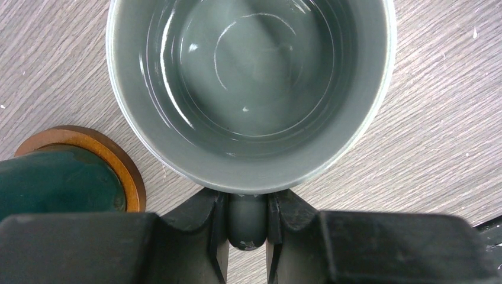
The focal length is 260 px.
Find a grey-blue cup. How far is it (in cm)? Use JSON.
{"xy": [251, 78], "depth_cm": 14.0}
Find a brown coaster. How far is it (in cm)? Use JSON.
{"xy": [82, 137], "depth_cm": 19.0}
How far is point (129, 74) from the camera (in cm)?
8.6
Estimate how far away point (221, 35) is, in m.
0.13
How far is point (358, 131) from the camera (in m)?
0.08
